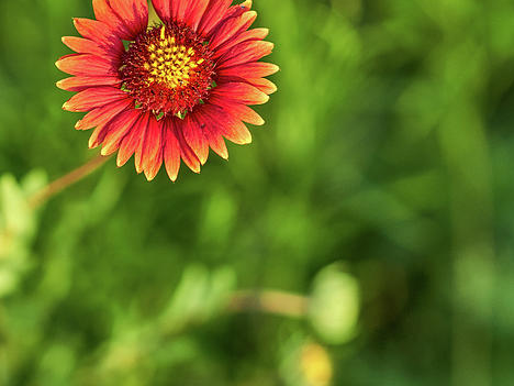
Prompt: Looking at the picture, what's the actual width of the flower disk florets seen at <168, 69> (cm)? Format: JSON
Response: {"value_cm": 2.2}

